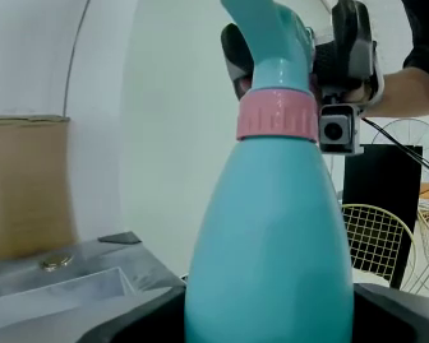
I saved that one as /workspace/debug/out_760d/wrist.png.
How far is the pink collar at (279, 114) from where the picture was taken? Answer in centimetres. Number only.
7
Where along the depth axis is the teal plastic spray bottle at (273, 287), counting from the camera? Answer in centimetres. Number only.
6
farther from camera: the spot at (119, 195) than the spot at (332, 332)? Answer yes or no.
yes
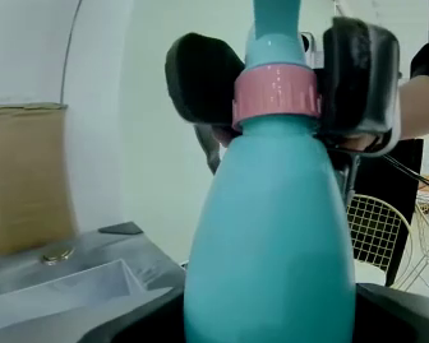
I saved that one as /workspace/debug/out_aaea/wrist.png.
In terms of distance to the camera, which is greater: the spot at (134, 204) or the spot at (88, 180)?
spot at (134, 204)
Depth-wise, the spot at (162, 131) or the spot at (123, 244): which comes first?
spot at (123, 244)
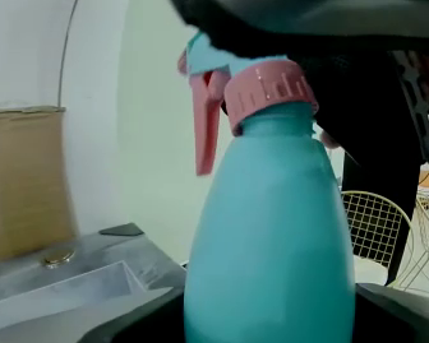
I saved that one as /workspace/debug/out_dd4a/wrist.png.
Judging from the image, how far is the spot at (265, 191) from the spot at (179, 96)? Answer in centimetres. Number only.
63
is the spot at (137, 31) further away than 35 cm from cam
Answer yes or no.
yes
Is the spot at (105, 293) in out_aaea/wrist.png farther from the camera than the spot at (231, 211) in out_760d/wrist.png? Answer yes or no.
yes
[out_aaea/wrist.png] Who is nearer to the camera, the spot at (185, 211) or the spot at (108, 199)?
spot at (108, 199)
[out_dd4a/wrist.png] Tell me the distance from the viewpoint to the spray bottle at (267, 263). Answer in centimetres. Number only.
6
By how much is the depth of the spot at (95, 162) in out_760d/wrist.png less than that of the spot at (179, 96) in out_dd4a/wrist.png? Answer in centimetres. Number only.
29
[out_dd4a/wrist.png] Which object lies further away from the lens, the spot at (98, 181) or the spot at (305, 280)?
spot at (98, 181)
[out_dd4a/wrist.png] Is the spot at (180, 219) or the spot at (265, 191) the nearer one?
spot at (265, 191)
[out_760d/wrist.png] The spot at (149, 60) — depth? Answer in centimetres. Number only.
58
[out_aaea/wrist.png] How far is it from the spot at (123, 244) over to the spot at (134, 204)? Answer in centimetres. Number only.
33
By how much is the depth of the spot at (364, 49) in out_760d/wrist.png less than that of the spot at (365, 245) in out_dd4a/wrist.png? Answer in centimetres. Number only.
61
